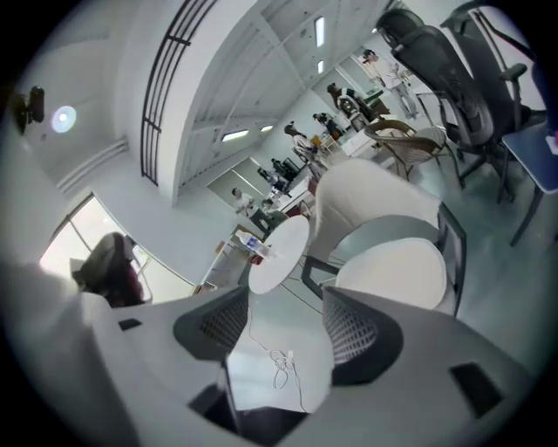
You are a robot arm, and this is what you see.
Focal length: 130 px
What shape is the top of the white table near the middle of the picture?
The tabletop is round.
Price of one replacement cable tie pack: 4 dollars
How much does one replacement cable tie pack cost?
4 dollars
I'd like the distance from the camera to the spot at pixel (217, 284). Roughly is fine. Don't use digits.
Eight feet.
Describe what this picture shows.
A tilted fisheye view of a bright indoor workspace with chairs, a white table and several people in the background, with gripper fingers in the foreground.
